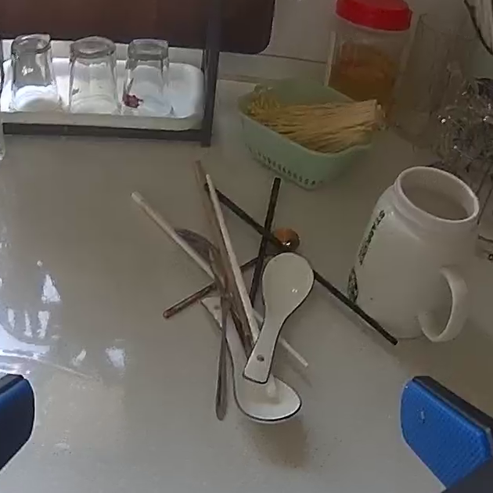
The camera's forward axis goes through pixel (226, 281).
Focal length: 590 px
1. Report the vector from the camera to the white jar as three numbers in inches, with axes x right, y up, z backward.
(5.9, -0.5, -17.1)
